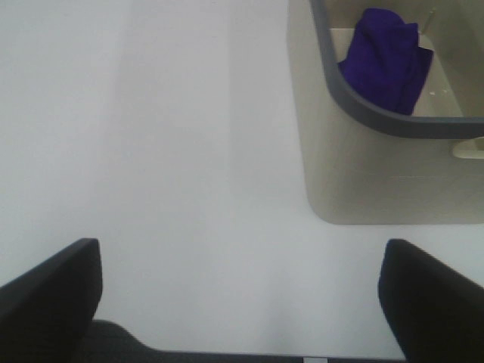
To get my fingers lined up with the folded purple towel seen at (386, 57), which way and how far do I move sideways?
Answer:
right by 7.1 in
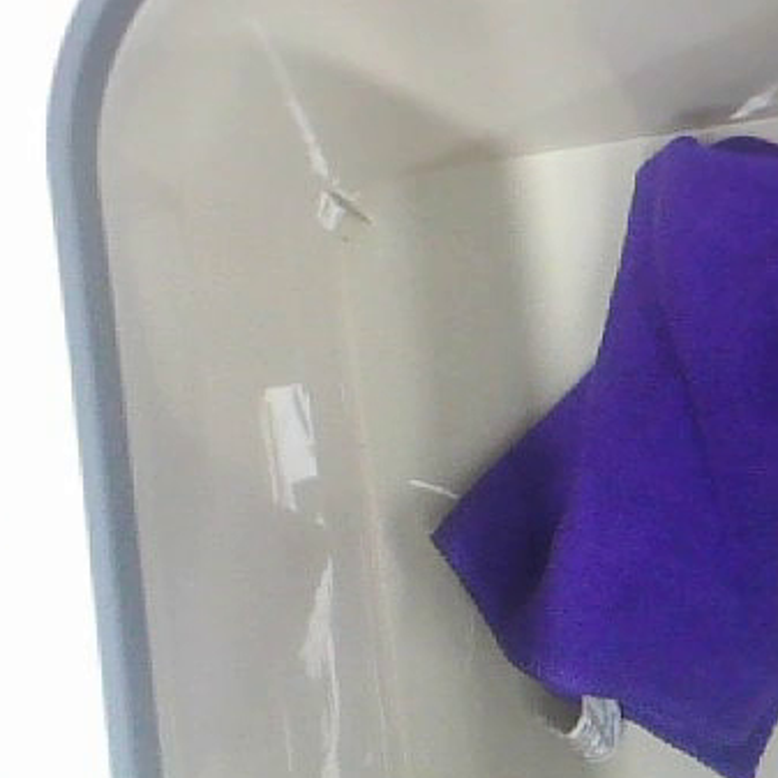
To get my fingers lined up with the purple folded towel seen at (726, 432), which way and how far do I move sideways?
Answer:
right by 4.0 in
